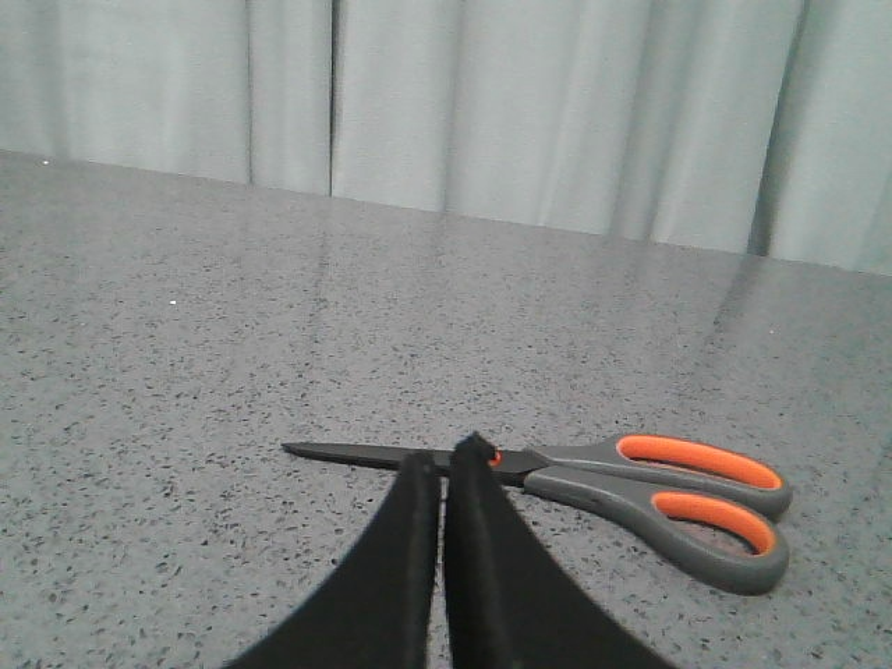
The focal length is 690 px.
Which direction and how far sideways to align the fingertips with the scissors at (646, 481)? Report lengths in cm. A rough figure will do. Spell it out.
right: eight centimetres
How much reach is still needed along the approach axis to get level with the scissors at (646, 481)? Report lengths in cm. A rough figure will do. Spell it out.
fourteen centimetres
